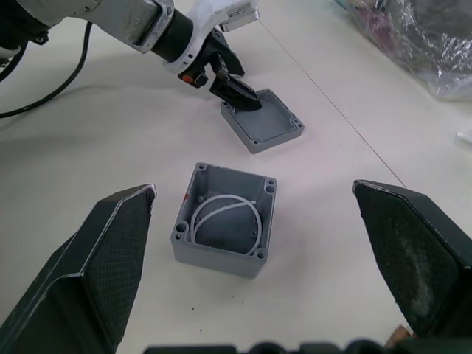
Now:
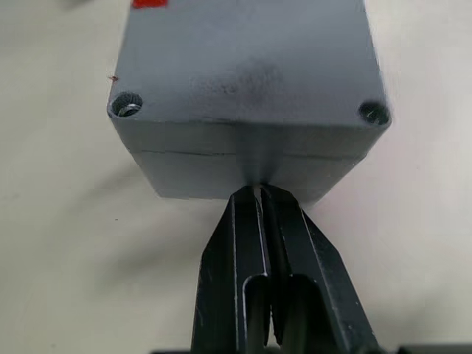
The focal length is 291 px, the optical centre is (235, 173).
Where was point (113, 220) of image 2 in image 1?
[149, 274]
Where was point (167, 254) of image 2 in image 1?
[171, 295]
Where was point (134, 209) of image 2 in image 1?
[160, 270]
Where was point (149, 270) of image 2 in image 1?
[161, 301]
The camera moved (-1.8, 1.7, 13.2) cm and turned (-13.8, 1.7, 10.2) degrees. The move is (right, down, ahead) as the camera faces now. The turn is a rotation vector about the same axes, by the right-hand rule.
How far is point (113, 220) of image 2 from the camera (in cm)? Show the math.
Same point in image 1: (149, 274)
Lens distortion: small
Without the rotation = (149, 274) rotated by (13.8, -1.7, -10.2) degrees = (157, 214)
Shift in x = 157 - 113 = 44 px
Pixels from centre = 157 - 235 = -78 px
Depth = (focal length * move right - pixels from centre * move ahead) / shift = (291 * (-1.8) - (-78) * 13.2) / 44 = (-523.8 - (-1029.6)) / 44 = 505.8 / 44 = 11.5 cm
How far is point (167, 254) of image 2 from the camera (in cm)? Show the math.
Same point in image 1: (171, 295)
Lens distortion: small
Without the rotation = (171, 295) rotated by (13.8, -1.7, -10.2) degrees = (182, 229)
Shift in y = 229 - 254 = -25 px
Pixels from centre = 229 - 173 = 56 px
Depth = (focal length * move down - pixels from centre * move ahead) / shift = (291 * 1.7 - 56 * 13.2) / (-25) = (494.7 - 739.2) / (-25) = -244.5 / (-25) = 9.8 cm
